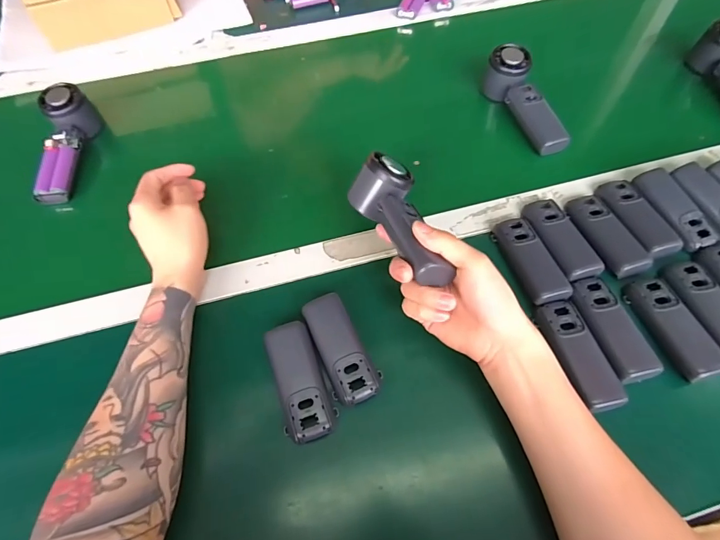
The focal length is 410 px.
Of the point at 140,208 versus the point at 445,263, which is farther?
the point at 140,208

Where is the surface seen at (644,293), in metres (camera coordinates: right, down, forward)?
(0.284, 0.023, 0.406)

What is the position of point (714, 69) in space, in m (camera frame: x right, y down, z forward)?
(0.498, -0.282, 0.572)

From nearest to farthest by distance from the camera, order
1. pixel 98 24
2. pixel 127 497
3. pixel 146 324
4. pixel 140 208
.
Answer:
1. pixel 127 497
2. pixel 146 324
3. pixel 140 208
4. pixel 98 24

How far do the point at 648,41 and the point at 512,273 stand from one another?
785mm

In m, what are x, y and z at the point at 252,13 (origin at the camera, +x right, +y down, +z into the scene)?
(-0.186, -0.445, 0.706)

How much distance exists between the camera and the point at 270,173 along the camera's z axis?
1.006 metres

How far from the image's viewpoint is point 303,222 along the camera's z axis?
1.058 metres

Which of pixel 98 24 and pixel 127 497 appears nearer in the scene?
pixel 127 497

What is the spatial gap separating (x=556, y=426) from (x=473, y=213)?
25.4 centimetres

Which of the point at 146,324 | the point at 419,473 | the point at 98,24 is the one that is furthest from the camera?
the point at 98,24

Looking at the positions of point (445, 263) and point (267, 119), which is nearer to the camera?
point (445, 263)

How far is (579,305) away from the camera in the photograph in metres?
0.401

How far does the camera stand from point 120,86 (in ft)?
2.359

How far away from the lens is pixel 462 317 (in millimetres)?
352

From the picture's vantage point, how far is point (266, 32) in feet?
2.246

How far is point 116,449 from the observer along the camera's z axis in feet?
0.977

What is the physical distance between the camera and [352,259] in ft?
1.475

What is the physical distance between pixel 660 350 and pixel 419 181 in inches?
26.90

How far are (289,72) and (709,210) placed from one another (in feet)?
2.649

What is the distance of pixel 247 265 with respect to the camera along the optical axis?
17.55 inches

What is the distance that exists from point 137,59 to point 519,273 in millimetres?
636

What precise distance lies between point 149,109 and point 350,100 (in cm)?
42.5
